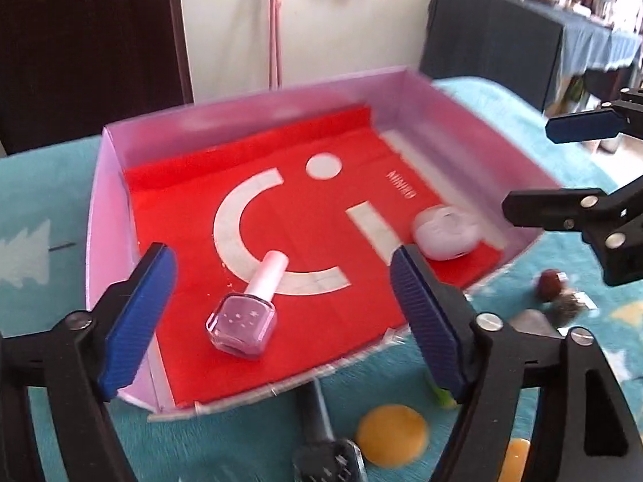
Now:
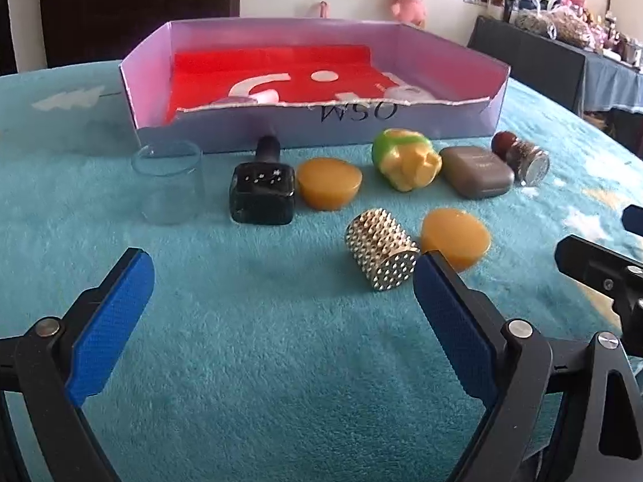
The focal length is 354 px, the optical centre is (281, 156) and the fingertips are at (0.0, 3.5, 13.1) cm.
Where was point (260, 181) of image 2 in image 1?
[329, 481]
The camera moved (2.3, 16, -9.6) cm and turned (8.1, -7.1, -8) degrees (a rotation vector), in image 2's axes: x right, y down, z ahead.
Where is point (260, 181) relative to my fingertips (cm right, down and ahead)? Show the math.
Match in image 1: (329, 481)
Lens distortion: too large to triangulate
Depth by eye: about 18.7 cm
Right of the camera = (x - centre x) * depth / focal length = (260 - 281) * 18.7 / 354 = -1.1 cm
Down from the camera = (y - centre y) * depth / focal length = (181 - 156) * 18.7 / 354 = 1.3 cm
From the fingertips = (right, down, depth) - fingertips = (-1.1, 1.3, 18.7) - (0.0, 3.5, 13.1) = (-1.1, -2.2, 5.6) cm
Is that point where the fingertips would close? no
